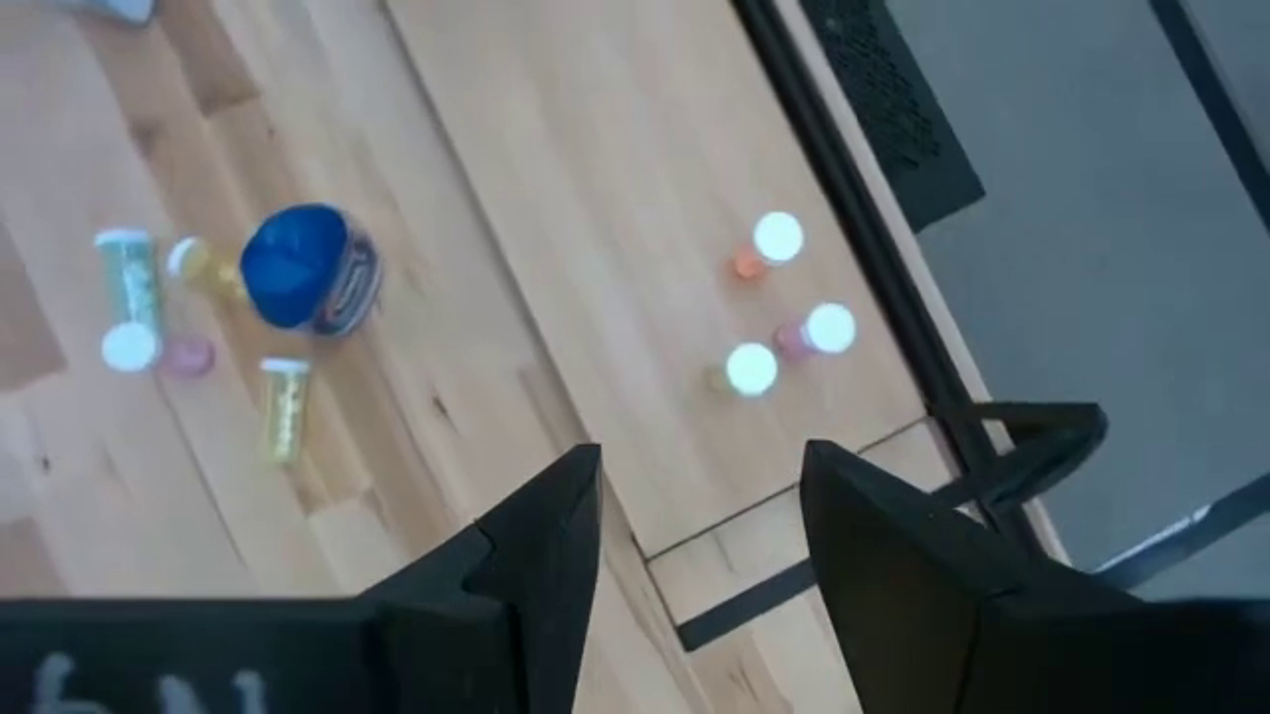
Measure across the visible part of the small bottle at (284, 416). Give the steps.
Actual size ≈ 6.7 cm
Opposite edges: (284, 359), (284, 463)
Size in the image = 463 - 359 = 104 px
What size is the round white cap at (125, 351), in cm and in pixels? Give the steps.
Actual size ≈ 2.8 cm
Opposite edges: (111, 366), (150, 327)
Size in the image = √((150 - 111)² + (366 - 327)²) = 55 px
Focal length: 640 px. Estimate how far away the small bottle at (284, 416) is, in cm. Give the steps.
Depth = focal length · actual size / size in the image = 640 · 6.7 / 104 = 41.2 cm
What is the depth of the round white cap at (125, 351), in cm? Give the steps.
Depth = focal length · actual size / size in the image = 640 · 2.8 / 55 = 32.6 cm
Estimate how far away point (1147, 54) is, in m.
1.475
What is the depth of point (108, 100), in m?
0.404
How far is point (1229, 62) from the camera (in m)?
1.497
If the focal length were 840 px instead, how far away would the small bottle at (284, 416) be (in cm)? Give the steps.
Depth = focal length · actual size / size in the image = 840 · 6.7 / 104 = 54.1 cm
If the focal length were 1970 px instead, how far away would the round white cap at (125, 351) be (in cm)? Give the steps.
Depth = focal length · actual size / size in the image = 1970 · 2.8 / 55 = 100.3 cm
